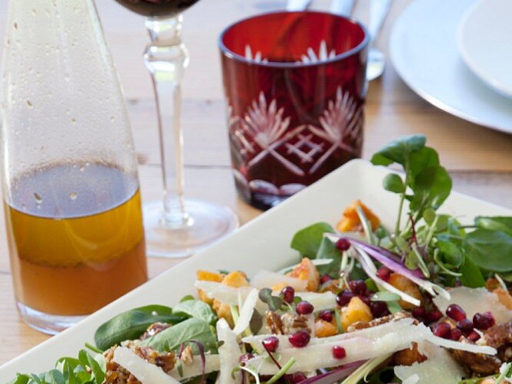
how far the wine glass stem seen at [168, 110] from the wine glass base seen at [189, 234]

Roughly 70 millimeters

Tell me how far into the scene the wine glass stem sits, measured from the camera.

Roughly 823 millimeters

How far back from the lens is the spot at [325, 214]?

Roughly 790 millimeters

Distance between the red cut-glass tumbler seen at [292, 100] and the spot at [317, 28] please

Roughly 66 millimeters

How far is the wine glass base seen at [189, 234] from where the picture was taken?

Roughly 856 millimeters

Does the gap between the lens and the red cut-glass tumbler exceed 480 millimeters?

Yes

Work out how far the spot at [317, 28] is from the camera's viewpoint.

Roughly 864 millimeters

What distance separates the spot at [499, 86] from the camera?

Roughly 893 millimeters

